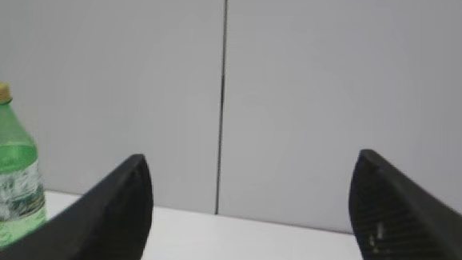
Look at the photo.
Is the bottle on the left or right of the gripper as seen in the photo?
(A) left
(B) right
A
By how much should the gripper move forward to bring its tips level with the bottle?
(A) 24 cm
(B) 12 cm
A
